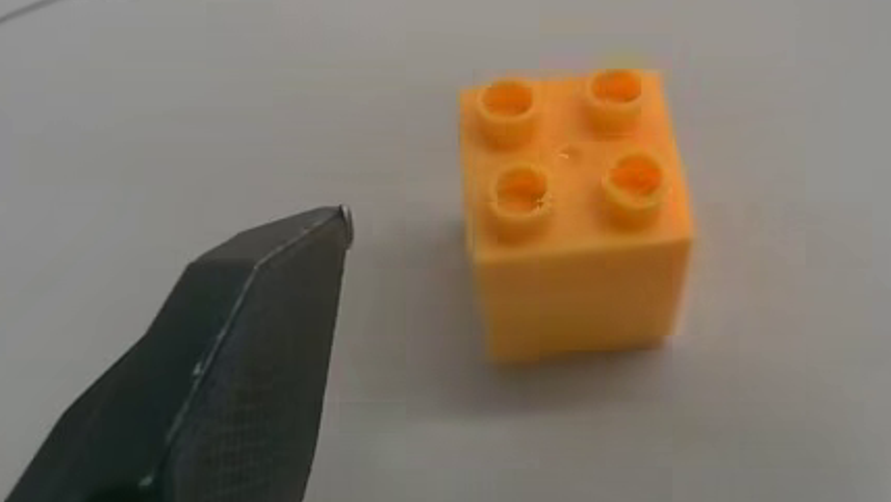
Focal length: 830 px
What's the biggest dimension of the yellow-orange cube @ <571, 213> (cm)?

Around 4.0 cm, longest side.

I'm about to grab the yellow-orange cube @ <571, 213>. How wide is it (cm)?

Close to 2.9 cm.

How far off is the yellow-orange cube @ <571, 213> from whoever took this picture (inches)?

Maybe 4.1 in.

